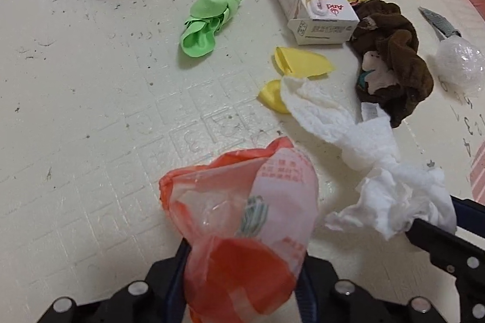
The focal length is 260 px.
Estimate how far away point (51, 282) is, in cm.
12.4
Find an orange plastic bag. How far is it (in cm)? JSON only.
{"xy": [243, 209], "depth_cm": 8.4}
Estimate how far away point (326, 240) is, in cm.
16.6
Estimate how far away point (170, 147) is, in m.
0.16
